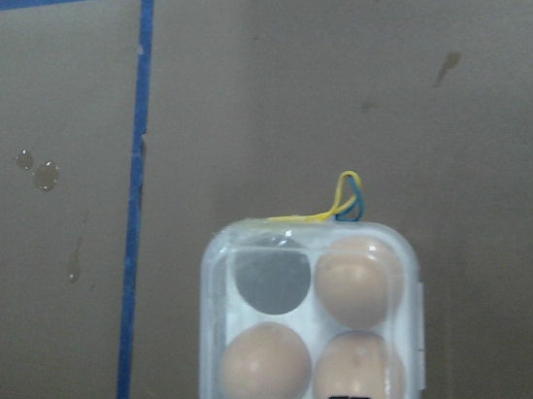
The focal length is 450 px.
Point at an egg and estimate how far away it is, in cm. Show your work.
Position in the image: (372, 284)
Edges: (330, 312), (389, 248)
Size in pixels = √((389 - 330)² + (312 - 248)²) = 87 px
Physical size ≈ 4.3 cm
Distance from the camera = focal length · physical size / size in pixels = 450 · 4.3 / 87 = 22.2 cm
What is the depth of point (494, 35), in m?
0.240
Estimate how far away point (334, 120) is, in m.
0.262
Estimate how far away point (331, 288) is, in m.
0.216
